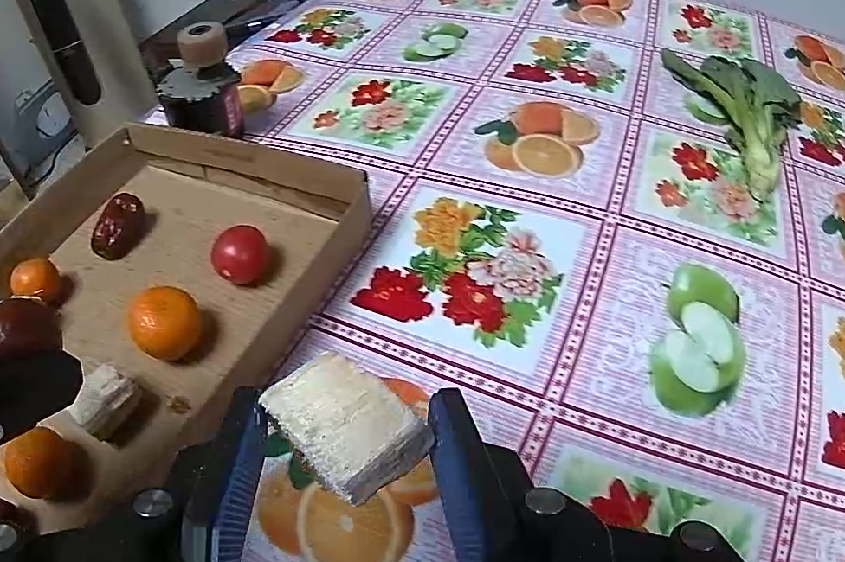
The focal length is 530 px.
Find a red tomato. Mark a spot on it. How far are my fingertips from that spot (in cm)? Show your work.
Where the fingertips would meet: pixel (348, 411), depth ≈ 12.9 cm
Red tomato: pixel (241, 249), depth ≈ 26.6 cm
Ahead = object depth - fingertip depth = 26.6 - 12.9 = 13.7 cm
Right of the fingertips ≈ -5.3 cm
Down from the fingertips ≈ -4.4 cm
Straight-line distance = √(ahead² + right² + down²) = √(13.7² + (-5.3)² + (-4.4)²) = 15.3 cm
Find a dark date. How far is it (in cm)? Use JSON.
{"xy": [120, 226], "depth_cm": 30.4}
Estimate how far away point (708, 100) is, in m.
0.333
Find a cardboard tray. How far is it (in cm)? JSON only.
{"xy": [197, 187], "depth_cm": 35.0}
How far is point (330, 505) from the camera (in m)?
0.195
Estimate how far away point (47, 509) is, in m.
0.200
